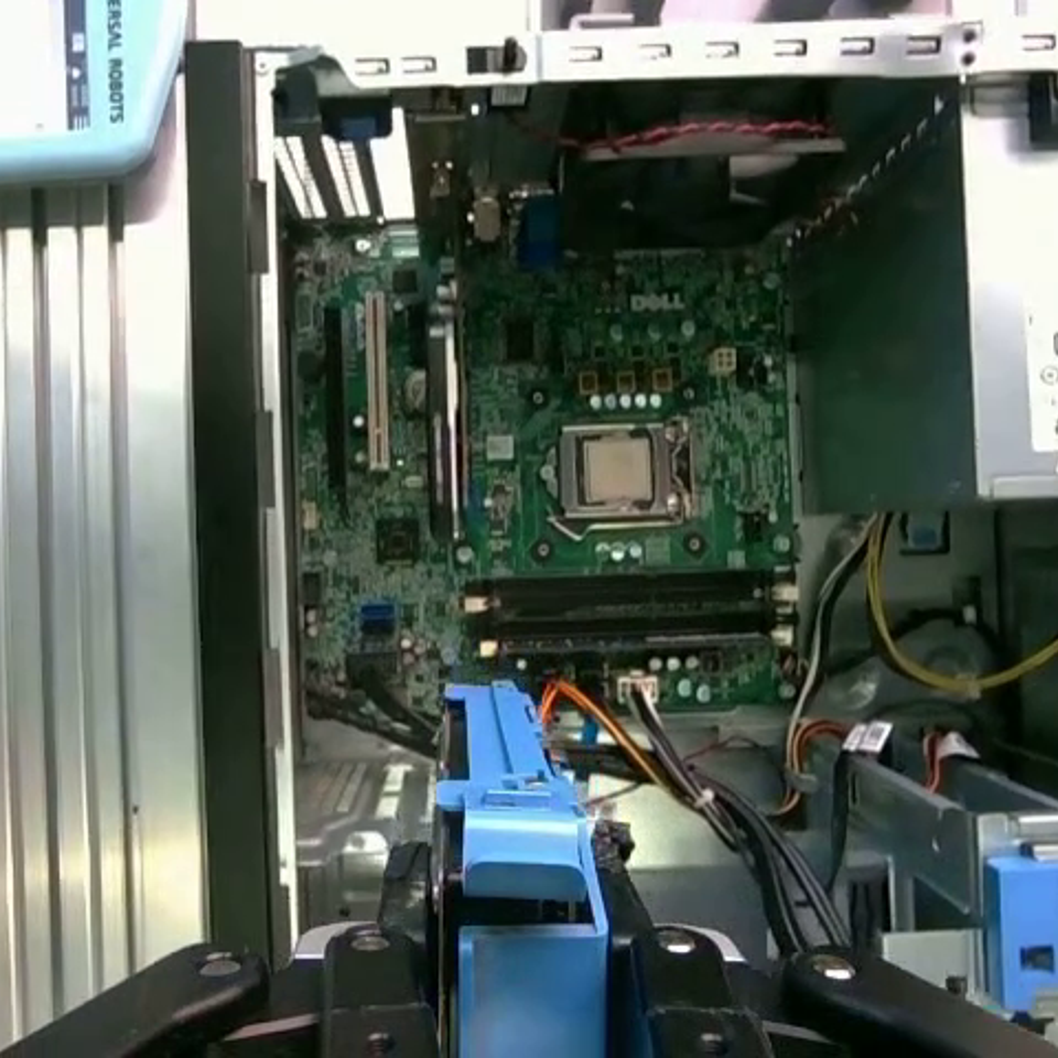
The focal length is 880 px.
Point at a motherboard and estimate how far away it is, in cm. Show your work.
Pixel: (545, 452)
Edge pixels: (298, 465), (791, 473)
Apparent size = √((791 - 298)² + (473 - 465)²) = 493 px
True size ≈ 24.3 cm
Depth = focal length · true size / apparent size = 880 · 24.3 / 493 = 43.4 cm
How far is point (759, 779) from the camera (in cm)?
43.2
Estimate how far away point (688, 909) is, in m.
0.445
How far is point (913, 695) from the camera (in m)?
0.426
